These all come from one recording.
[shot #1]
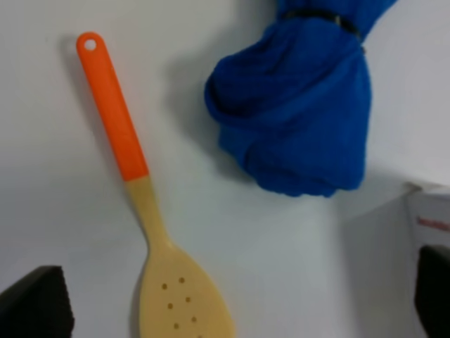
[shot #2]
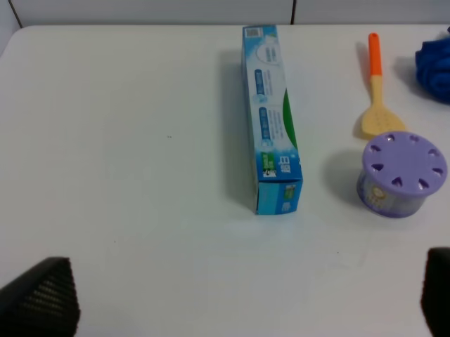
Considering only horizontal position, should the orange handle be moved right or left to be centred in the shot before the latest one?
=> Right.
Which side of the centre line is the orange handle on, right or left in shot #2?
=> Right.
